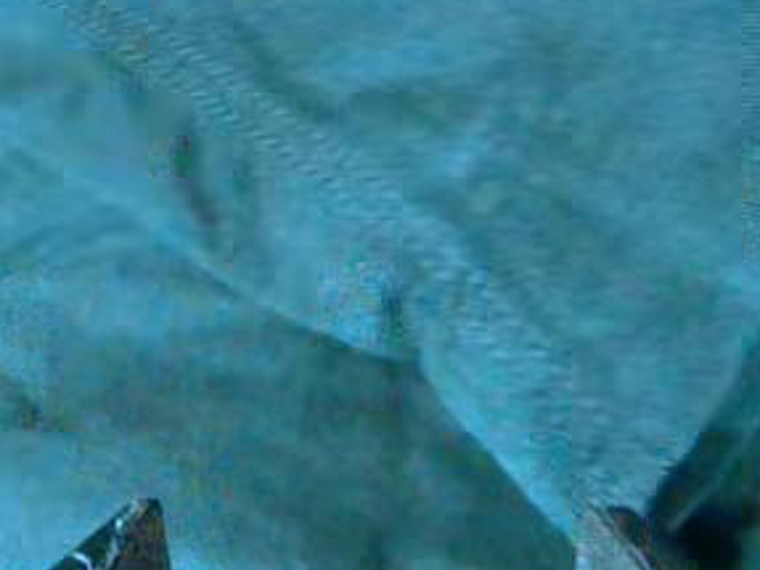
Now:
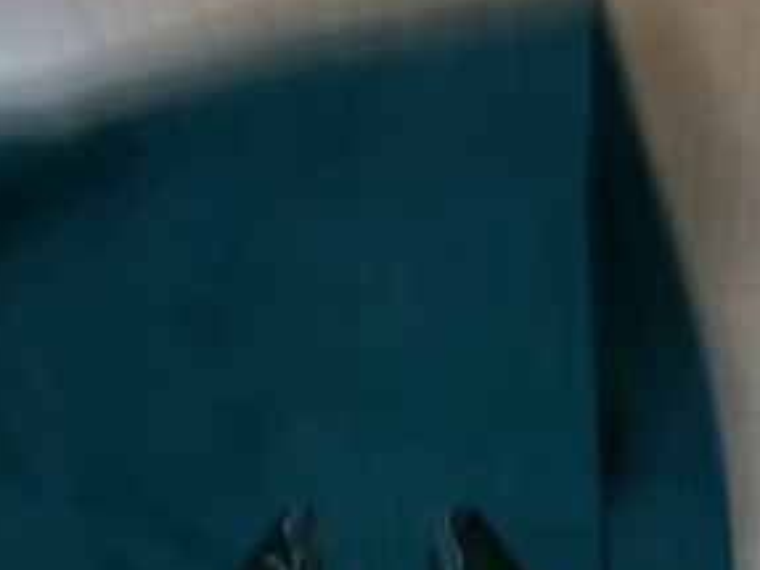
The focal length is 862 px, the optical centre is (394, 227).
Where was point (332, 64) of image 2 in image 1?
out of view
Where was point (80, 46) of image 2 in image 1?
out of view
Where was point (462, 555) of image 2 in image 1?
on the gripper
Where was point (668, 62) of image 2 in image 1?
out of view
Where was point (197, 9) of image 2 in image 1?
out of view
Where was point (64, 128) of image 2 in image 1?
out of view
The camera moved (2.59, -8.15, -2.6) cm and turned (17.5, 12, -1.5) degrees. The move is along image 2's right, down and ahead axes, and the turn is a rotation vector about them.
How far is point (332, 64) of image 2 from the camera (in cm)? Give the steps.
In image 1: out of view, so can't triangulate
Depth by eye ≈ 20.7 cm
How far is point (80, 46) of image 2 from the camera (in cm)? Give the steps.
In image 1: out of view, so can't triangulate
Depth by eye ≈ 22.2 cm
